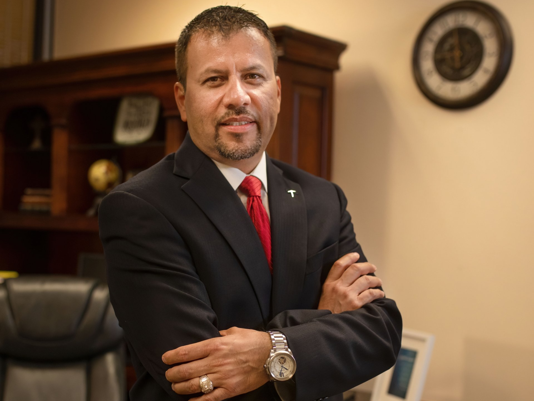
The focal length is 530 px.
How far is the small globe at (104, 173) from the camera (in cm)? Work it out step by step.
Opposite edges: (87, 175), (120, 175)
Real span ≈ 20.8 cm
Span in the image = 120 − 87 = 33 px
Distance = focal length × real span / span in the image = 530 × 20.8 / 33 = 334.1 cm
